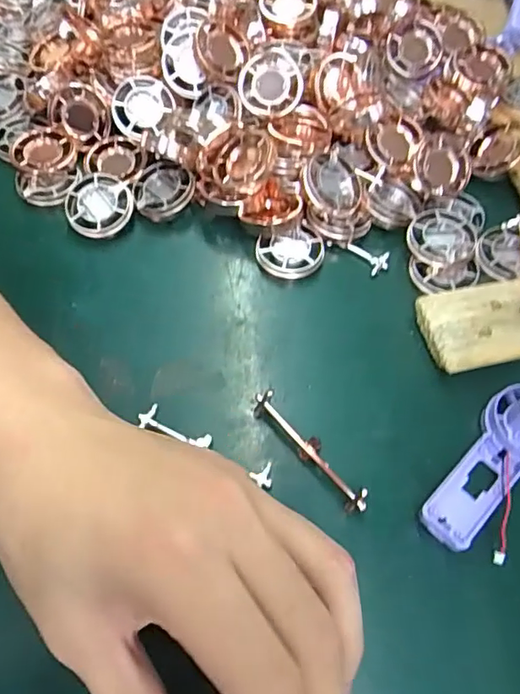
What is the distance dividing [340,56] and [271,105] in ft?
0.20

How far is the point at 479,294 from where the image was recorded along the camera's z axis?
0.30 metres

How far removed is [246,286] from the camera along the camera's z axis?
0.32 metres

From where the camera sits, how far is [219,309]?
312 mm

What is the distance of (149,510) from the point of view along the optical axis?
153mm

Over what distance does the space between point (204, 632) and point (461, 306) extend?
0.726 ft

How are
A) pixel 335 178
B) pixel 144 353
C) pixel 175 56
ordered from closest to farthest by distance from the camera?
pixel 144 353 < pixel 335 178 < pixel 175 56

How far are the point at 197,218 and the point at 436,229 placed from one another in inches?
5.75

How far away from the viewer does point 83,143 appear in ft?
1.19

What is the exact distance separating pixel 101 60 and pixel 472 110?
0.806ft

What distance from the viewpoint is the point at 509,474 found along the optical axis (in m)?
0.26

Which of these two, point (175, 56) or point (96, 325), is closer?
point (96, 325)

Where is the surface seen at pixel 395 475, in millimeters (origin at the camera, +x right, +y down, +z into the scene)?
(65, 62, 262)

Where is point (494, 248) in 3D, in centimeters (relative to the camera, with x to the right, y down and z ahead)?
(14.0, -5.9, 32.8)

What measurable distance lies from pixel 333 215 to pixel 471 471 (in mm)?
162

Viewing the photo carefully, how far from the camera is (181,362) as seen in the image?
0.963ft

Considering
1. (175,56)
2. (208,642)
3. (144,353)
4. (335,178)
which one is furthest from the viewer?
(175,56)

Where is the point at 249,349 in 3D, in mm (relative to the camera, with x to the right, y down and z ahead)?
(-6, 2, 297)

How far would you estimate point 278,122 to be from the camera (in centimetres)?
35.1

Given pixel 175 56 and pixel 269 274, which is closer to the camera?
pixel 269 274

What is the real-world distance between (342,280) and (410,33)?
19.6cm

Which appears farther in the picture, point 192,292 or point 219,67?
point 219,67

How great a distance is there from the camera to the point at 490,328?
0.957 ft
